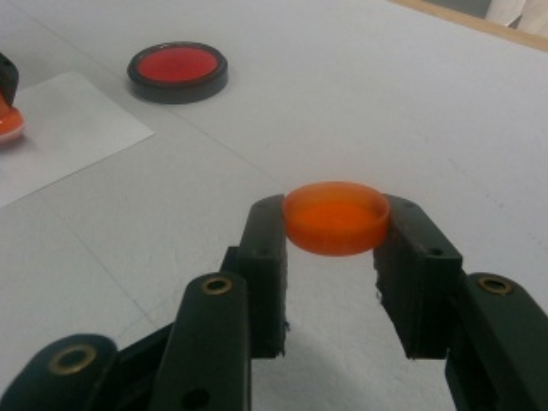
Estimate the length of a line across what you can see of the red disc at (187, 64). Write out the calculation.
Actual size ≈ 5.6 cm
Endpoints: (139, 64), (218, 64)
Size in the image = 218 - 139 = 79 px
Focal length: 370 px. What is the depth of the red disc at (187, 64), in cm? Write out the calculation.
Distance from the camera = focal length * actual size / size in the image = 370 * 5.6 / 79 = 26.2 cm
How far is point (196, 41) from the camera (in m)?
0.314
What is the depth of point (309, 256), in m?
0.169
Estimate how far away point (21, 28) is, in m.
0.315
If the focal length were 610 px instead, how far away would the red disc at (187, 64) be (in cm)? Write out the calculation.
Distance from the camera = focal length * actual size / size in the image = 610 * 5.6 / 79 = 43.2 cm
